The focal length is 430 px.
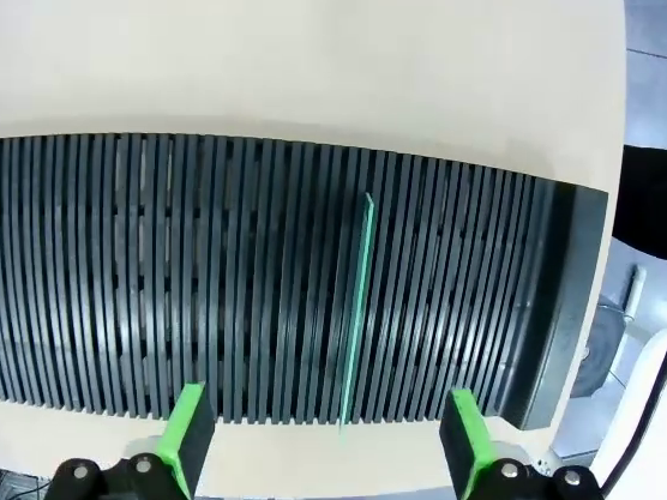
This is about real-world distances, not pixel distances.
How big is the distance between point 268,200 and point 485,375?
0.633 feet

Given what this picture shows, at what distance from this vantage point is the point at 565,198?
252 millimetres

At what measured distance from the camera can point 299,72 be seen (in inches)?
9.54

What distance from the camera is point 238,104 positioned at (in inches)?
9.45

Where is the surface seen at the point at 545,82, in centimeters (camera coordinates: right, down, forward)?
(15.4, -12.4, 27.1)

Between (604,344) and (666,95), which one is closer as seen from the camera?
(604,344)

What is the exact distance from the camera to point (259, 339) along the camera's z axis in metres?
0.251

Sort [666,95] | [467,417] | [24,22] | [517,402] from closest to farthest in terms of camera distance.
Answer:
[467,417], [24,22], [517,402], [666,95]

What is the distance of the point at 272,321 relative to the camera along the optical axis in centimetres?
25.3

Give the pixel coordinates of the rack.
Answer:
[358, 301]

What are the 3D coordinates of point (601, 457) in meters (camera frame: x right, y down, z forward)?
(0.320, 0.238, 0.393)

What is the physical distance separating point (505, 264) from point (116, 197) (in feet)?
0.797

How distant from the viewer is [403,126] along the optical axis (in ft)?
0.856

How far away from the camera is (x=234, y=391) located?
255 millimetres

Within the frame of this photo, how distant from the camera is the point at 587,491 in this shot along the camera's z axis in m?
0.077

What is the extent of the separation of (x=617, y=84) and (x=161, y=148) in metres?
0.345

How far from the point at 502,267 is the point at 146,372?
238 mm

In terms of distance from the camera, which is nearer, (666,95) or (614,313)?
(614,313)
